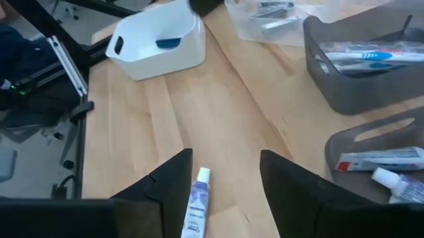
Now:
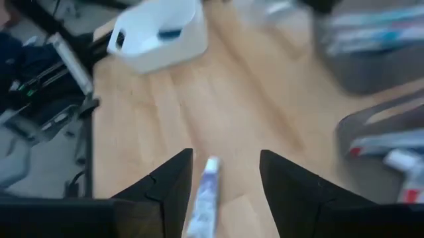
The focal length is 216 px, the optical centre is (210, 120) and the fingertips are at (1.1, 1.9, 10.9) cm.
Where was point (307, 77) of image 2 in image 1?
[300, 92]
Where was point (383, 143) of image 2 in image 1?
[371, 160]
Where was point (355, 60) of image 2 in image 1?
[346, 79]
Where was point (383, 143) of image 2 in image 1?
[372, 160]
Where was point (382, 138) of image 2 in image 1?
[371, 155]
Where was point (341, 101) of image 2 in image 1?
[332, 117]
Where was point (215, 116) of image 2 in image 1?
[209, 126]
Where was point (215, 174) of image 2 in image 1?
[206, 184]
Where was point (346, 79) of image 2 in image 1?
[336, 98]
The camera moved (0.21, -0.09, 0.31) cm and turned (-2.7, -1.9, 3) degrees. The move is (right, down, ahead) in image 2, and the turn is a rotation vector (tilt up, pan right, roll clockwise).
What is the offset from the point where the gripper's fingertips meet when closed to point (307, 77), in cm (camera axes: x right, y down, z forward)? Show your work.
In image 1: (300, 92)
Lens distortion: small
Without the rotation = (300, 92) rotated by (2.7, 1.9, -3) degrees = (307, 76)
Parallax in y = 76 - 77 = -1 px, too small to triangulate
Depth ≈ 32.4 cm
Right of the camera ≈ 14.8 cm
Down from the camera ≈ -6.5 cm
Offset = (right, down, depth) - fingertips = (14.8, -6.5, 32.4) - (1.1, 1.9, 10.9) = (13.7, -8.4, 21.5) cm
Between the fingers? no
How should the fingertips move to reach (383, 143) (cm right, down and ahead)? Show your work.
In image 1: (371, 160)
Lens distortion: small
Without the rotation = (371, 160) rotated by (2.7, 1.9, -3) degrees = (383, 142)
Parallax in y = 142 - 143 = -1 px, too small to triangulate
Depth ≈ 22.0 cm
Right of the camera ≈ 17.9 cm
Down from the camera ≈ 2.4 cm
Offset = (right, down, depth) - fingertips = (17.9, 2.4, 22.0) - (1.1, 1.9, 10.9) = (16.8, 0.5, 11.1) cm
Between the fingers? no
